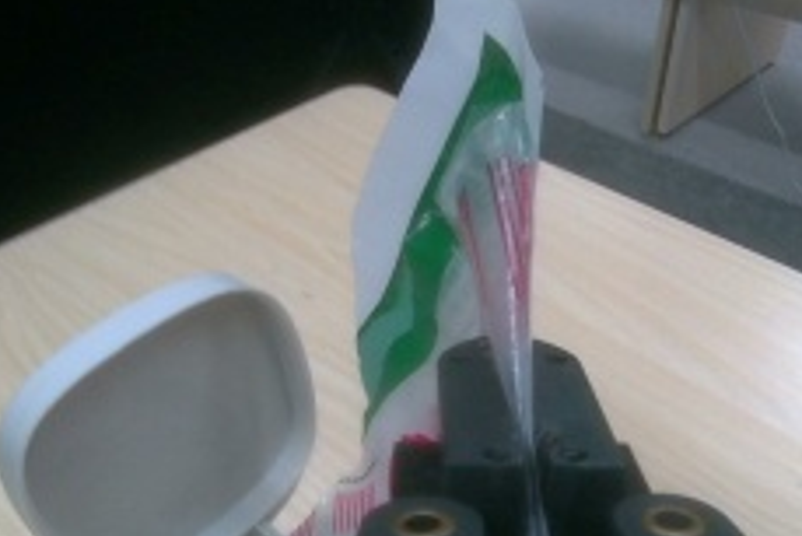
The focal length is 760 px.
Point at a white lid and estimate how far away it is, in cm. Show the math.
Position in the image: (155, 429)
Edge pixels: (39, 534), (292, 334)
Size in the image = sqrt((292 - 39)^2 + (534 - 334)^2) = 323 px
Physical size ≈ 7.3 cm
Distance = focal length * physical size / size in the image = 760 * 7.3 / 323 = 17.2 cm
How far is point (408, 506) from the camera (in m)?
0.074
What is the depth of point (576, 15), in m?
2.236
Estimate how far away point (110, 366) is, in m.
0.158
